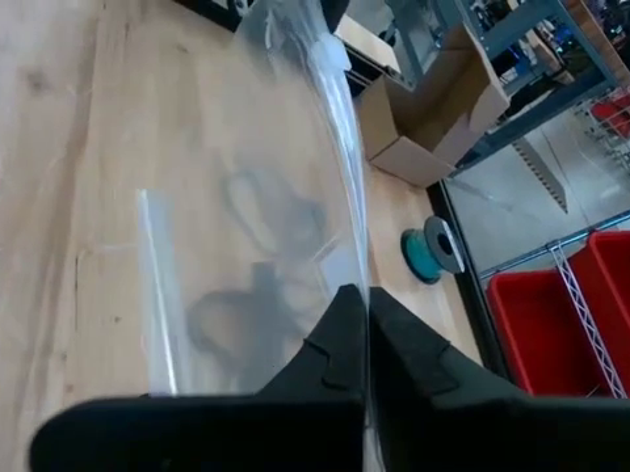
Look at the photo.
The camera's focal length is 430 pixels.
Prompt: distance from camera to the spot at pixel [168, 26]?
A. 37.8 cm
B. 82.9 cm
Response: A.

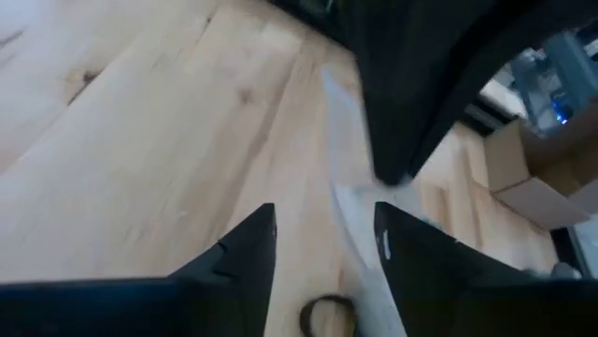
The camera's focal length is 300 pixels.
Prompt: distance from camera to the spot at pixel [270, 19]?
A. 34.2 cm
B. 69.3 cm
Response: A.

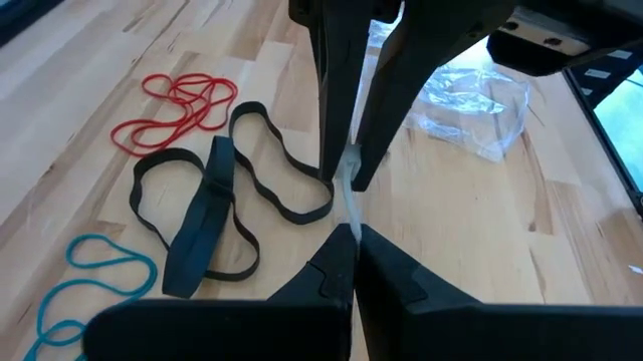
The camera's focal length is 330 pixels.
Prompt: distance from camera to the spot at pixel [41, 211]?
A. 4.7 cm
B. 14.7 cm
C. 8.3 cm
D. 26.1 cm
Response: D.

